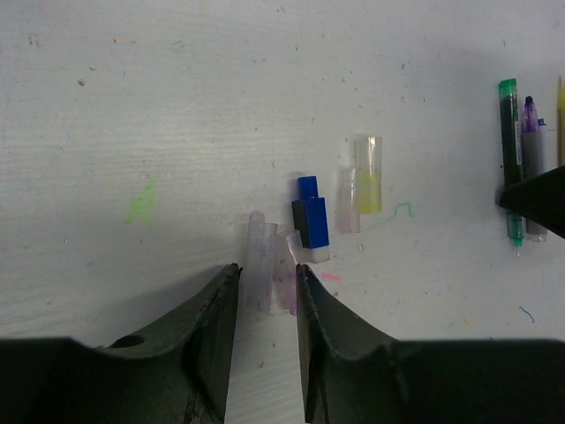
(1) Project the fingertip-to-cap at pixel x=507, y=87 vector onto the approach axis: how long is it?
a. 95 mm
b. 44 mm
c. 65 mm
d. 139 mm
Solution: d
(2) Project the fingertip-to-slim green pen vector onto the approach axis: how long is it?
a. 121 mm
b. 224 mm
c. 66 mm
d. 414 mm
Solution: a
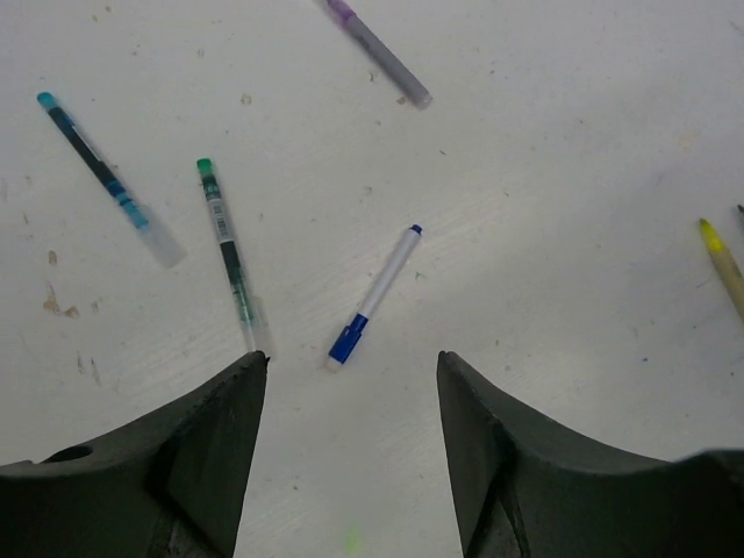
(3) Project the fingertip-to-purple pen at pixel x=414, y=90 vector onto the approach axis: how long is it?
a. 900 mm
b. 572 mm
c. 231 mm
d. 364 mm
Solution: c
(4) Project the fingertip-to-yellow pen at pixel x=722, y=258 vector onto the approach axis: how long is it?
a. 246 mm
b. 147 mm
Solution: b
